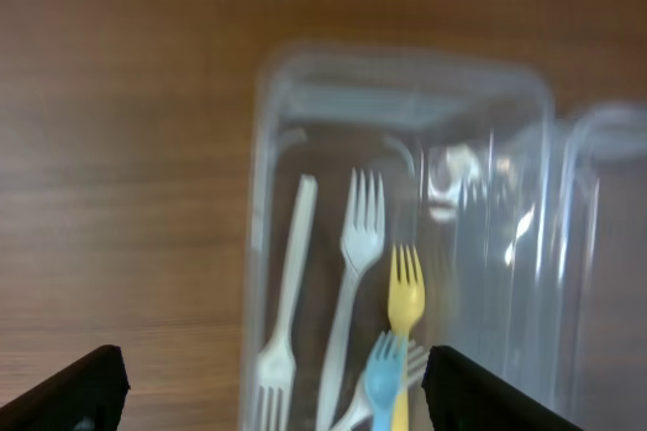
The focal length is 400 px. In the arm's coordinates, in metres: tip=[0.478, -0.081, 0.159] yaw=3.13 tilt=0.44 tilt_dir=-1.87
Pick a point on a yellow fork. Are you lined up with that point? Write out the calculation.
Yellow fork: pixel (406, 282)
Where the gripper would land: (243, 266)
Error right in the picture: about 0.109 m
Error up in the picture: about -0.010 m
Picture right, in the arm's axes = (cos(yaw), sin(yaw)) = (cos(3.13), sin(3.13)) = (-1.000, 0.012)
Picture up, in the arm's axes = (-sin(yaw), cos(yaw)) = (-0.012, -1.000)
Move = error right * picture right + error up * picture up = 0.109 * (-1.000, 0.012) + (-0.010) * (-0.012, -1.000) = (-0.109, 0.011) m
New position = tip + move = (0.478, -0.081) + (-0.109, 0.011) = (0.369, -0.070) m
Length of the move = sqrt((-0.109)^2 + 0.011^2) = 0.110 m
Lined up (within 0.02 m)? 0.110 >= 0.02, so no
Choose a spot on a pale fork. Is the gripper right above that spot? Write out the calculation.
Pale fork: pixel (359, 409)
Where the gripper would land: (243, 266)
Error right in the picture: about 0.081 m
Error up in the picture: about -0.101 m
Picture right, in the arm's axes = (cos(yaw), sin(yaw)) = (cos(3.13), sin(3.13)) = (-1.000, 0.012)
Picture up, in the arm's axes = (-sin(yaw), cos(yaw)) = (-0.012, -1.000)
Move = error right * picture right + error up * picture up = 0.081 * (-1.000, 0.012) + (-0.101) * (-0.012, -1.000) = (-0.080, 0.102) m
New position = tip + move = (0.478, -0.081) + (-0.080, 0.102) = (0.398, 0.021) m
Length of the move = sqrt((-0.080)^2 + 0.102^2) = 0.130 m
Lined up (within 0.02 m)? 0.130 >= 0.02, so no
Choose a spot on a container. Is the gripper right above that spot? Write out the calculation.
Container: pixel (434, 119)
Where the gripper would land: (243, 266)
Error right in the picture: about 0.128 m
Error up in the picture: about 0.100 m
Picture right, in the arm's axes = (cos(yaw), sin(yaw)) = (cos(3.13), sin(3.13)) = (-1.000, 0.012)
Picture up, in the arm's axes = (-sin(yaw), cos(yaw)) = (-0.012, -1.000)
Move = error right * picture right + error up * picture up = 0.128 * (-1.000, 0.012) + 0.100 * (-0.012, -1.000) = (-0.129, -0.098) m
New position = tip + move = (0.478, -0.081) + (-0.129, -0.098) = (0.349, -0.179) m
Length of the move = sqrt((-0.129)^2 + (-0.098)^2) = 0.162 m
Lined up (within 0.02 m)? 0.162 >= 0.02, so no
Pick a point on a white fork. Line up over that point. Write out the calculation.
White fork: pixel (366, 214)
Where the gripper would land: (243, 266)
Error right in the picture: about 0.082 m
Error up in the picture: about 0.035 m
Picture right, in the arm's axes = (cos(yaw), sin(yaw)) = (cos(3.13), sin(3.13)) = (-1.000, 0.012)
Picture up, in the arm's axes = (-sin(yaw), cos(yaw)) = (-0.012, -1.000)
Move = error right * picture right + error up * picture up = 0.082 * (-1.000, 0.012) + 0.035 * (-0.012, -1.000) = (-0.082, -0.034) m
New position = tip + move = (0.478, -0.081) + (-0.082, -0.034) = (0.396, -0.115) m
Length of the move = sqrt((-0.082)^2 + (-0.034)^2) = 0.089 m
Already lined up (within 0.02 m)? 0.089 >= 0.02, so no
